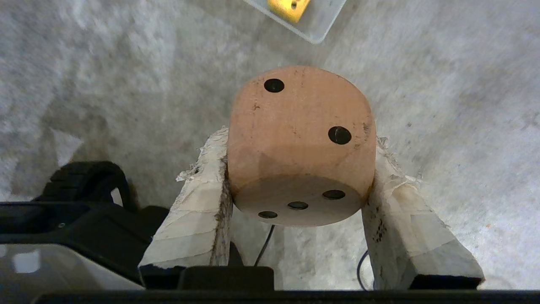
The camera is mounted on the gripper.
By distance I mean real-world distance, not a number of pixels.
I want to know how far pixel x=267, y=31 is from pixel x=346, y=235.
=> 392 mm
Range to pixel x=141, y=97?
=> 455 mm
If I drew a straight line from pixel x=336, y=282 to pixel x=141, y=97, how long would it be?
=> 518 mm
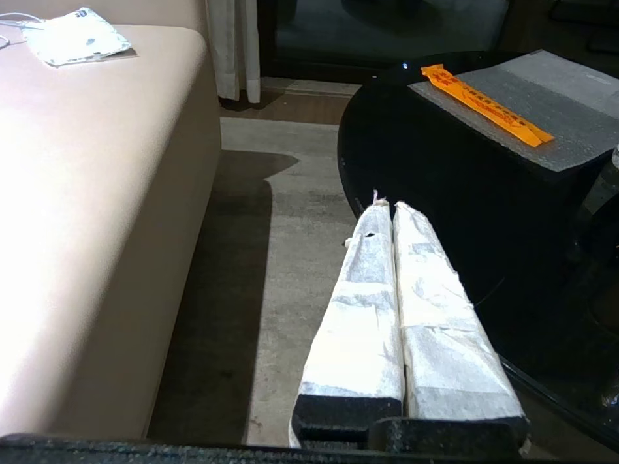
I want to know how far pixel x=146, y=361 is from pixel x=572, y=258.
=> 525 mm
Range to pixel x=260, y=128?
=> 1406 mm
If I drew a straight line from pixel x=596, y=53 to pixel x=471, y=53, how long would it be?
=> 1187 mm
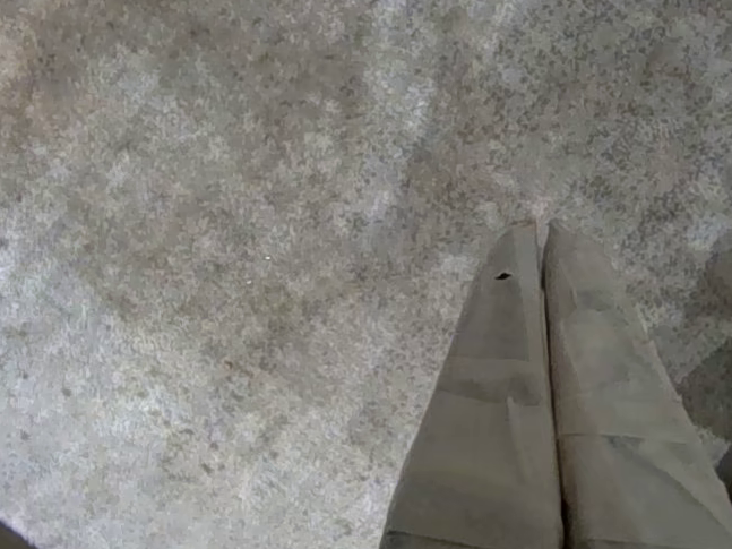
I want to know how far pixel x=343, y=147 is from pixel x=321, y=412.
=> 187 mm
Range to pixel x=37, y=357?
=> 544 mm
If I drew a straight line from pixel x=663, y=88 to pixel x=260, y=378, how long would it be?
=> 324 mm
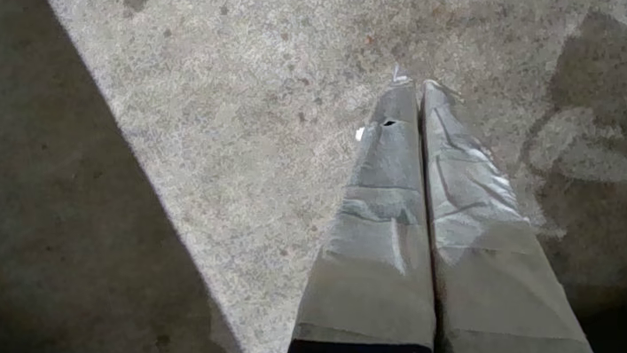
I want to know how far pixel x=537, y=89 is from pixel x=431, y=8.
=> 114 mm
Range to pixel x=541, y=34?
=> 452 mm
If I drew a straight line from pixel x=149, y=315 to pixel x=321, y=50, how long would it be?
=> 307 mm
